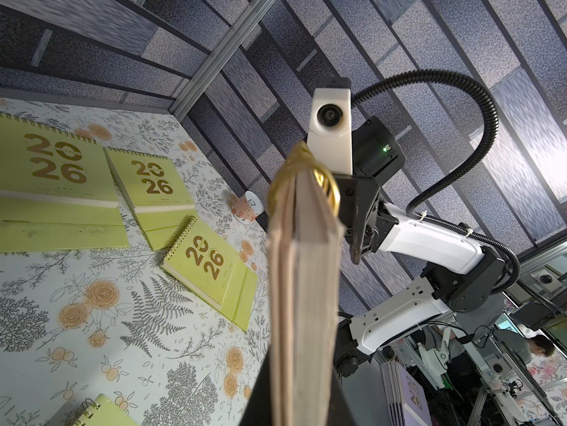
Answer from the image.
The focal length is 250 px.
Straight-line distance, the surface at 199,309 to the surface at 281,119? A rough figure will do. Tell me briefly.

The distance is about 0.56 meters.

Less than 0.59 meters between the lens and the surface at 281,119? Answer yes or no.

no

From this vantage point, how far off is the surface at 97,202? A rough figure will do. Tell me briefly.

It's about 0.41 meters away.

